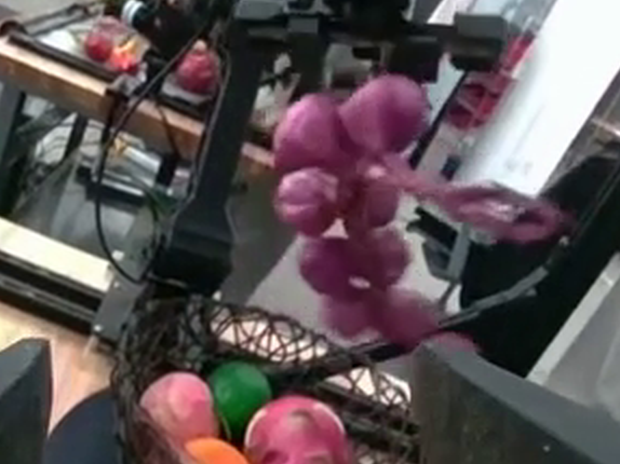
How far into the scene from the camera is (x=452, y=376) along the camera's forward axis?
3.86 inches

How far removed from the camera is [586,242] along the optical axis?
723mm

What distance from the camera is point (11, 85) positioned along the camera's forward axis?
65.04 inches

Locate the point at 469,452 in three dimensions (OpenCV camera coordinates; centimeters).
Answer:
(2.0, 2.8, 9.4)

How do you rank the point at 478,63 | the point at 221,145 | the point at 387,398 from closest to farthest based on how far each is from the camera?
the point at 478,63
the point at 221,145
the point at 387,398

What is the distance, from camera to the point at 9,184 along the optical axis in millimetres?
2180

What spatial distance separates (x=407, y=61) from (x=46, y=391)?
44.8 cm

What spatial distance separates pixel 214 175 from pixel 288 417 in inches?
9.90

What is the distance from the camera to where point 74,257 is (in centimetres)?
85.7

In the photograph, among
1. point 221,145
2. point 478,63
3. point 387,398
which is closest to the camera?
point 478,63

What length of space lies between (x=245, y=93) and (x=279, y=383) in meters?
0.297

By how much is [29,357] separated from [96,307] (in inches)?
28.23

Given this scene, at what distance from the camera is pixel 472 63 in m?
0.520

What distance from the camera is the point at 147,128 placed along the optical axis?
1.701m

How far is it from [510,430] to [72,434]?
575mm

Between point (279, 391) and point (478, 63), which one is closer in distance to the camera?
point (478, 63)

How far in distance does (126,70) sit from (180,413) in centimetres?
150.1

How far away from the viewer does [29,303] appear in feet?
2.376

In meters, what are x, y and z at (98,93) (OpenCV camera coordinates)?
(-0.514, -0.338, 1.651)

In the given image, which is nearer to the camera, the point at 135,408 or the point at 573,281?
the point at 135,408

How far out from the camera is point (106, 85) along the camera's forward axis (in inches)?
68.95

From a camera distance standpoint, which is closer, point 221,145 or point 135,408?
point 135,408

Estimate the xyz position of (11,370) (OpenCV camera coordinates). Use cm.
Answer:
(-3.8, 1.8, 8.5)
